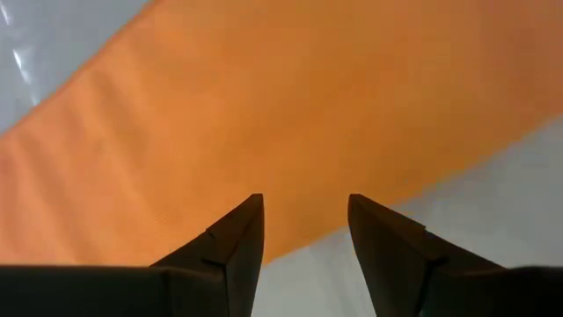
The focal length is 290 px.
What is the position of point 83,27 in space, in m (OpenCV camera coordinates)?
(-0.127, -0.084, 0.178)

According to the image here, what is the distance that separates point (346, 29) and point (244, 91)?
59mm

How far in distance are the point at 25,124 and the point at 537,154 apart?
0.307m

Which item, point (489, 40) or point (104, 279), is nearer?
point (104, 279)

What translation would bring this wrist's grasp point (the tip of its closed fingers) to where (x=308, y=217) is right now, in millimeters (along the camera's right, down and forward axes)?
(3, 10, 40)

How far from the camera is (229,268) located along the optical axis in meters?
0.062

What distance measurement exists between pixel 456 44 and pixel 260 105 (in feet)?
0.308

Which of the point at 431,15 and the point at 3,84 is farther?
the point at 3,84

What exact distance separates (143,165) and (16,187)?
0.123 metres

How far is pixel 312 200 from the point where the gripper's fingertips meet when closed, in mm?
38

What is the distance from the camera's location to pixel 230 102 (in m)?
0.155

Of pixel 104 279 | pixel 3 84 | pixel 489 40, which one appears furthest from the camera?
pixel 3 84

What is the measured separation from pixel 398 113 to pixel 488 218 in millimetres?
63

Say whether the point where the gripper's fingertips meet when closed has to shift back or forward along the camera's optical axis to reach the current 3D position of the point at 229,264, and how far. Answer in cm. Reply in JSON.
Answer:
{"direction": "back", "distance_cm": 4.8}

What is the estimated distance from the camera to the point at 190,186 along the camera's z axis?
0.169 meters

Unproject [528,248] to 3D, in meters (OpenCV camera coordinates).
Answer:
(0.108, 0.039, 0.125)

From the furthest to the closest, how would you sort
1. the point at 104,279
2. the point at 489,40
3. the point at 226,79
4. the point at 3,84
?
the point at 3,84, the point at 226,79, the point at 489,40, the point at 104,279

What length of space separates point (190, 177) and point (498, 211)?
0.518 feet

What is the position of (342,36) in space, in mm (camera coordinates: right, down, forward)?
(28, -59, 134)

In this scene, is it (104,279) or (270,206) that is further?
(270,206)

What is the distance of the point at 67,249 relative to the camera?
208 millimetres

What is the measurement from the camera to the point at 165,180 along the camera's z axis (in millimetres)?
174

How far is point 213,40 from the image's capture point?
0.153 metres

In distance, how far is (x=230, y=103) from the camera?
0.155 metres

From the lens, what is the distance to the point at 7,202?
220 mm

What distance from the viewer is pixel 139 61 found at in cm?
16.9

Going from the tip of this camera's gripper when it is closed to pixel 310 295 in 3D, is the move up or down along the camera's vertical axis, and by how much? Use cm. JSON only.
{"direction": "down", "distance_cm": 5.5}
